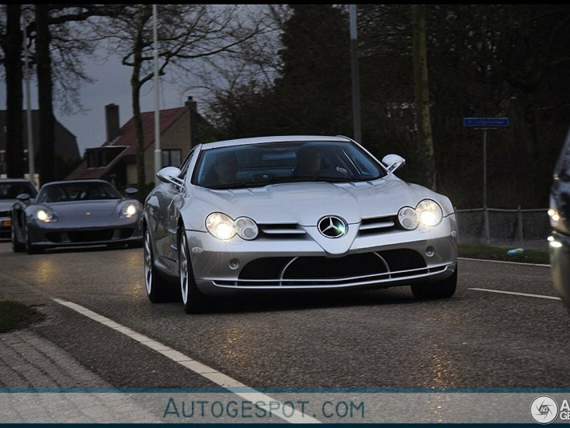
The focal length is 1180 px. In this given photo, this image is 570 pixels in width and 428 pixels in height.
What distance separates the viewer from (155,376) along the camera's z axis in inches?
255

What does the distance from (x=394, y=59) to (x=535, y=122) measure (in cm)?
405

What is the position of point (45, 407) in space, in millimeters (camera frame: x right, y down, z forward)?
(-1159, 933, 5694)

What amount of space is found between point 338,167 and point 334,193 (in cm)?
103

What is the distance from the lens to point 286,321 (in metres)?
8.43

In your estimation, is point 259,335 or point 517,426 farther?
point 259,335

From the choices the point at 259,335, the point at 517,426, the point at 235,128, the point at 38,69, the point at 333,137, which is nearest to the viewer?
the point at 517,426

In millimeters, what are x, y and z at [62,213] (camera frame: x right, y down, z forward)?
(-3984, -4, 21058)

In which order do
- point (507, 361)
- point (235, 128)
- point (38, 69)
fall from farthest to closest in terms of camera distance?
point (38, 69) → point (235, 128) → point (507, 361)

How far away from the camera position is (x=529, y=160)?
89.7ft

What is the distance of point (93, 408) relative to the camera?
220 inches

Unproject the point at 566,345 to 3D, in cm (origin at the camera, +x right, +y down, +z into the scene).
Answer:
(161, 75, 674)

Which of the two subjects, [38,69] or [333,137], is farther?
[38,69]

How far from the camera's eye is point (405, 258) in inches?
356

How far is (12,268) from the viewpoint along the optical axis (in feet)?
57.5

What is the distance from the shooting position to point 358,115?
27.4m

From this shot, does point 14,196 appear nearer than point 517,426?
No

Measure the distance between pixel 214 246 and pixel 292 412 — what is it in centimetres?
383

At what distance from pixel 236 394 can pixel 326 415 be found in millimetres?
749

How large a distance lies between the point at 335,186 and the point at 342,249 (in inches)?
36.5

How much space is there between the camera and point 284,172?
10.1 m

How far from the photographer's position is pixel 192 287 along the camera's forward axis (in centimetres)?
919

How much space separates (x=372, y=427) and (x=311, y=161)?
5642mm
